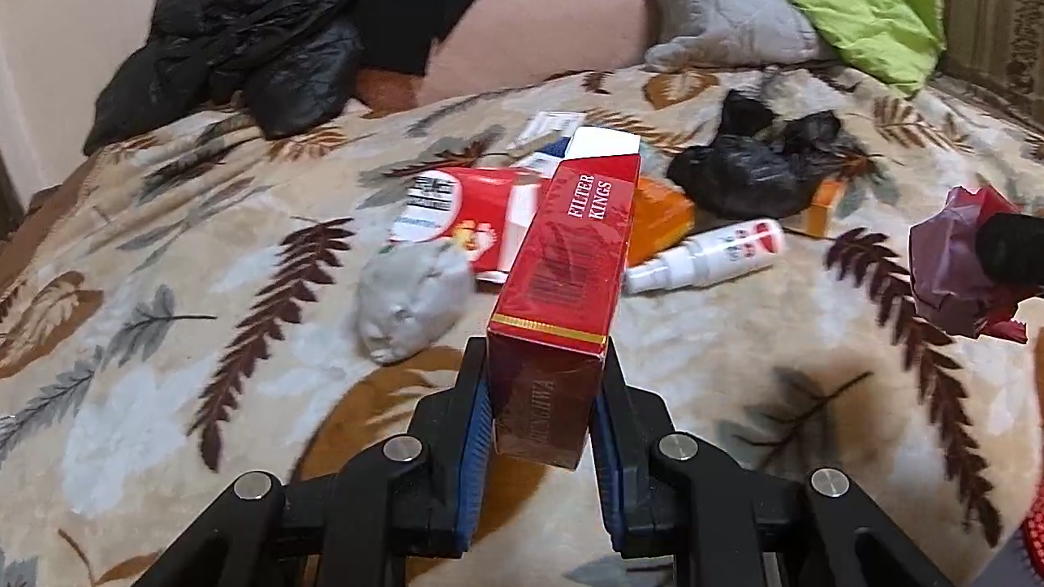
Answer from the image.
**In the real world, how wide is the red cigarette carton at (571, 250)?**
2.3 cm.

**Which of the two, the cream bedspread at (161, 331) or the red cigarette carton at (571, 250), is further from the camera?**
The cream bedspread.

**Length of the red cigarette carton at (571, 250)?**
8.1 cm.

